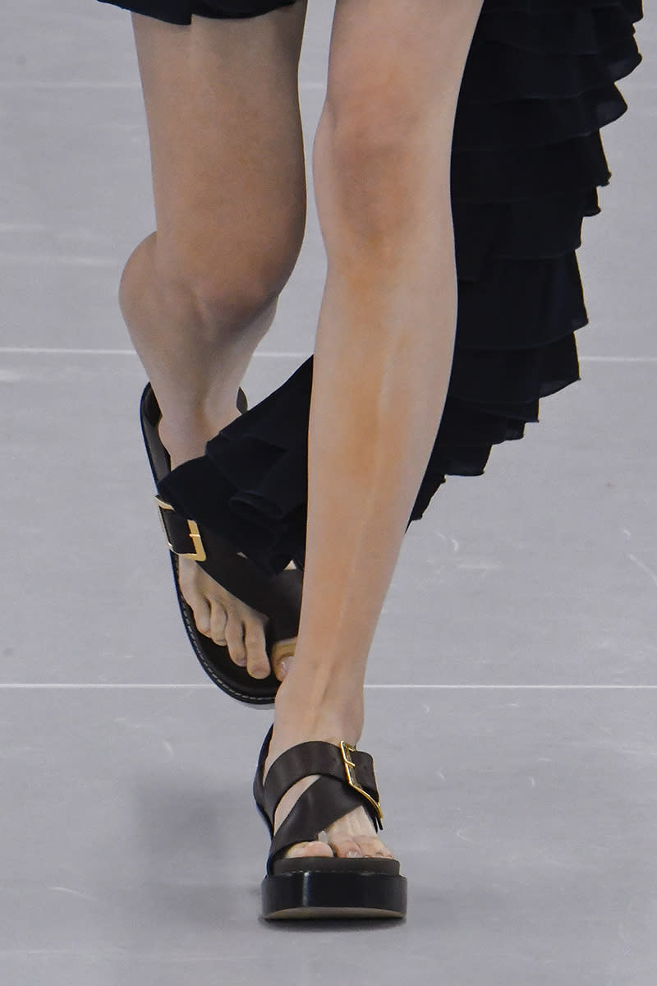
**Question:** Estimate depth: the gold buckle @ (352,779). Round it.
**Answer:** about 1.9m

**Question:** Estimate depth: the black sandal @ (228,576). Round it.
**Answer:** about 2.1m

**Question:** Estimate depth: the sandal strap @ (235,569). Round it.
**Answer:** about 2.1m

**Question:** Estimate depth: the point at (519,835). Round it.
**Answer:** about 1.9m

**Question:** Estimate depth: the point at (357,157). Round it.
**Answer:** about 1.8m

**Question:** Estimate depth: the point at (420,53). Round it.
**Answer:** about 1.8m

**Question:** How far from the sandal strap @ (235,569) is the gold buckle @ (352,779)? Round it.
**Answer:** about 0.3m

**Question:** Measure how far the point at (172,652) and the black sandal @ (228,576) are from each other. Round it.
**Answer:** about 0.1m

